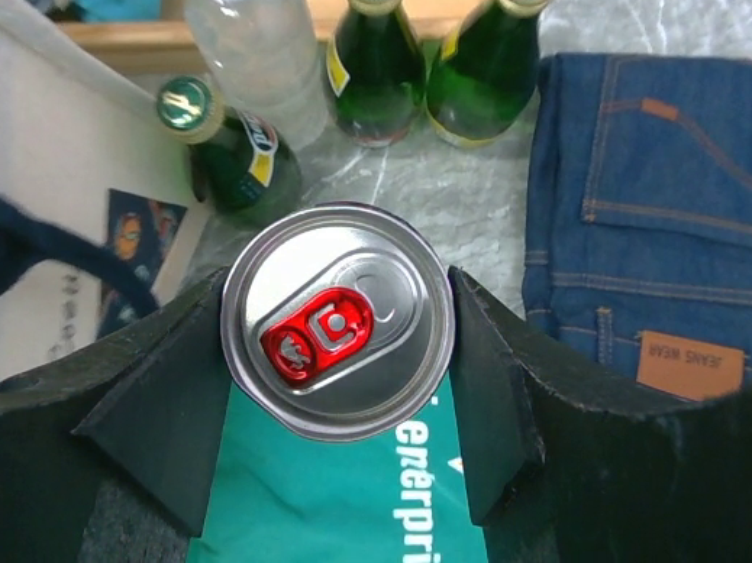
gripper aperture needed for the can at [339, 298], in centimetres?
Approx. 5.2cm
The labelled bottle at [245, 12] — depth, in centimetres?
Approx. 26.6cm
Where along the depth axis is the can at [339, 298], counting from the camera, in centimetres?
Approx. 12.3cm
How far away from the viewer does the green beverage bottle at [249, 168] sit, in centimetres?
Approx. 30.6cm
